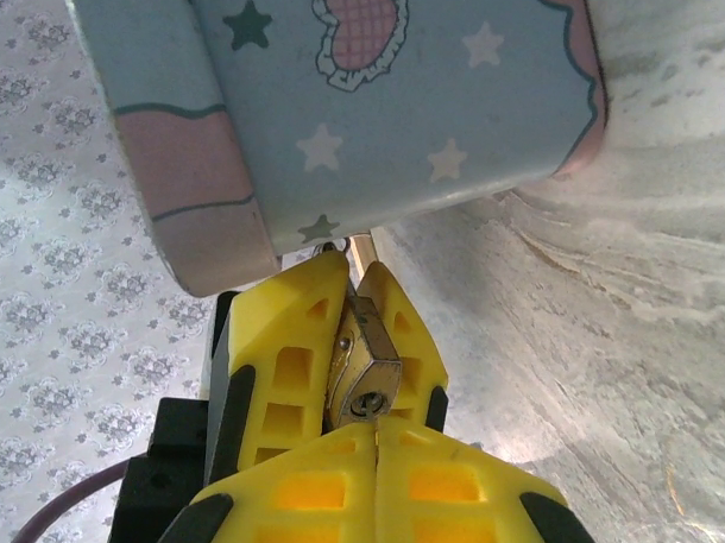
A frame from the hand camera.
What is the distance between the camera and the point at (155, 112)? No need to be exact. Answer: 63mm
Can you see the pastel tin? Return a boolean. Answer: True
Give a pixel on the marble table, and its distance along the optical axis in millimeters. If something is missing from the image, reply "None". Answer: (656, 279), 77mm
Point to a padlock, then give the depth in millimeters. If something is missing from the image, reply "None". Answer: (364, 368), 106mm
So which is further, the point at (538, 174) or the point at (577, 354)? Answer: The point at (577, 354)
